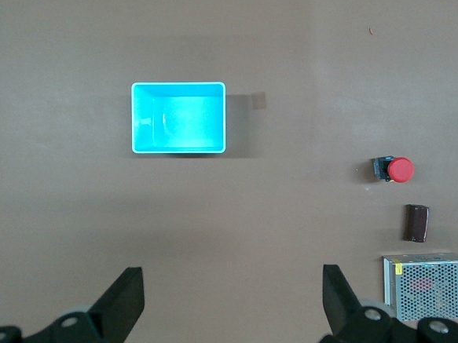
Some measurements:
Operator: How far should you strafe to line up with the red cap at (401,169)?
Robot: Approximately 23.1 centimetres to the right.
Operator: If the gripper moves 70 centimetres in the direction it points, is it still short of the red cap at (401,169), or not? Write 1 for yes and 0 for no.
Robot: 0
